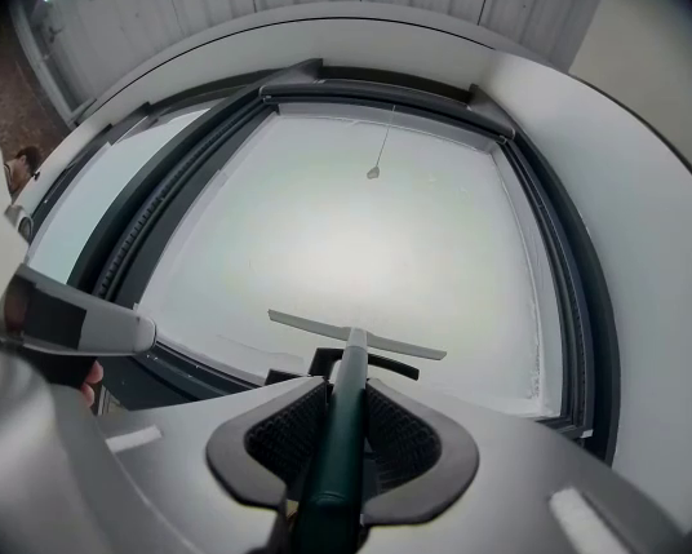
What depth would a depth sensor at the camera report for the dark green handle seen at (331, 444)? 2.8 inches.
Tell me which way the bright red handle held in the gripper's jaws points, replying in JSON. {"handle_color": "dark green", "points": "away from the gripper, toward the pale panel", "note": "The handle is dark green, not bright red."}
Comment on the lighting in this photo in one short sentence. The light is soft and fairly even, with a bright glow near the middle of the pale panel.
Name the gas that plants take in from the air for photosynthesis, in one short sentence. Plants take in carbon dioxide for photosynthesis.
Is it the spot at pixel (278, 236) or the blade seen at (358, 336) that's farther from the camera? The spot at pixel (278, 236).
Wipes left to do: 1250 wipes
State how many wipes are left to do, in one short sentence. There are 1250 wipes left to do.
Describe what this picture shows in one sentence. A gripper holds a tool with a dark green handle and a wide, flat head over a pale, glossy panel set in a dark frame, seen through a wide-angle lens.
